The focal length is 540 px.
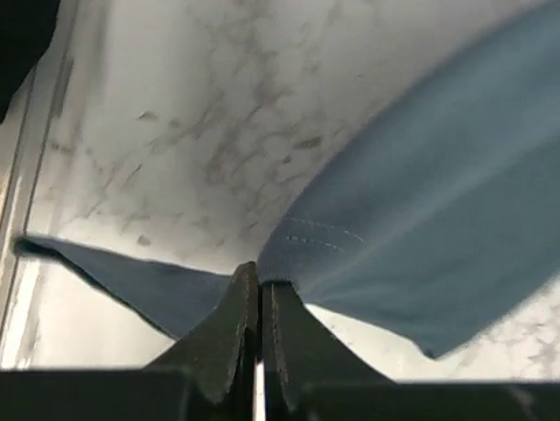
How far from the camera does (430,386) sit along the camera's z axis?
0.034 meters

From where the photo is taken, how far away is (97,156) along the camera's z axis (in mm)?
381

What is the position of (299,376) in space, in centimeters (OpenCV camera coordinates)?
(0.3, 2.3, 7.4)

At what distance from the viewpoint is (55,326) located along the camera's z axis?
38.2cm

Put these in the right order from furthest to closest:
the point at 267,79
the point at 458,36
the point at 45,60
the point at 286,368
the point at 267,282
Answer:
the point at 458,36 > the point at 267,79 > the point at 45,60 > the point at 267,282 > the point at 286,368

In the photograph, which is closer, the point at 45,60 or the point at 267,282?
the point at 267,282

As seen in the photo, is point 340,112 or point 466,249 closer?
point 466,249

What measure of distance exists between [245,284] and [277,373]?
1.84 inches

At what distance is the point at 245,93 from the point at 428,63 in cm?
16.3

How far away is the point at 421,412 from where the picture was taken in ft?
0.108

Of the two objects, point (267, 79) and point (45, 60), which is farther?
point (267, 79)

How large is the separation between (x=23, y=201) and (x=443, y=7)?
1.213 feet

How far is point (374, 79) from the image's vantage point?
1.452 ft

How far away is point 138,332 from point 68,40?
217 mm

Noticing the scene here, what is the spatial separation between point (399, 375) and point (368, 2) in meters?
0.319

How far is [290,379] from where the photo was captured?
0.072 m

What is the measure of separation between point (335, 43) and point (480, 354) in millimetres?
311

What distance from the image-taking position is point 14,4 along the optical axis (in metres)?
0.274

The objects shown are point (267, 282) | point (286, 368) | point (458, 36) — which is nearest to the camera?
point (286, 368)

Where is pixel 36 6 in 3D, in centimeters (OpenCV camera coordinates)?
(-12.9, -10.8, 27.8)

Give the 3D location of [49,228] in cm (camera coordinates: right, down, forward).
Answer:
(-16.3, 1.3, 37.5)

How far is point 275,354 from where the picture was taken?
0.085 m

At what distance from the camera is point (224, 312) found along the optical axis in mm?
103
